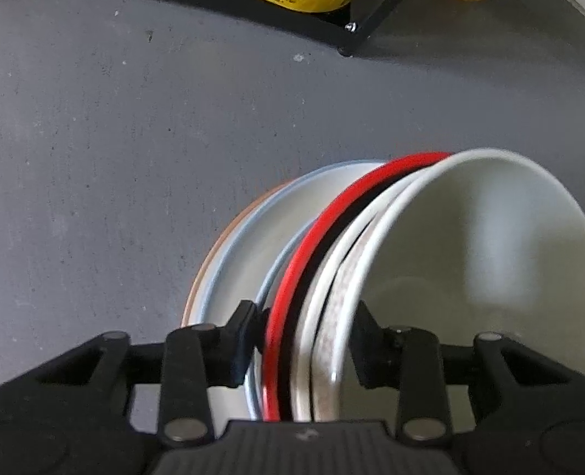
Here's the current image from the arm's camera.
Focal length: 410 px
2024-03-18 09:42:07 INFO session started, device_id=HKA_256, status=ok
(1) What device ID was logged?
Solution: HKA_256
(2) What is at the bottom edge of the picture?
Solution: It's a black gripper with ridged fingers.
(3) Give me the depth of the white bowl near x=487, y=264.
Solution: Approximately 0.181 m
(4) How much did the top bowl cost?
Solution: I can't tell the bowl's price from a photo.
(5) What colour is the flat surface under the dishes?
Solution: Grey
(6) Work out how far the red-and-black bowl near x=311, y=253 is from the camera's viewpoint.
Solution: Approximately 0.121 m
